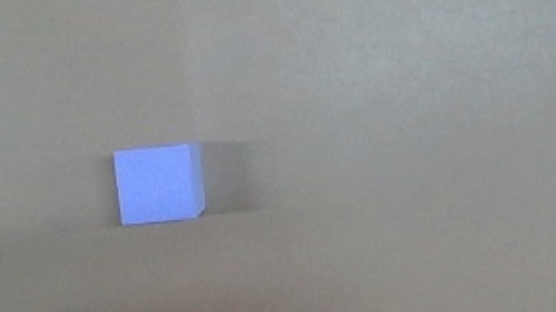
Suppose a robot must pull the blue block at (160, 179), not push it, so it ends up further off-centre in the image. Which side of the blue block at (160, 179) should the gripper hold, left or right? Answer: left
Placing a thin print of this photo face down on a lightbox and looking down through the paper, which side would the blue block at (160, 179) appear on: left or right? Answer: right
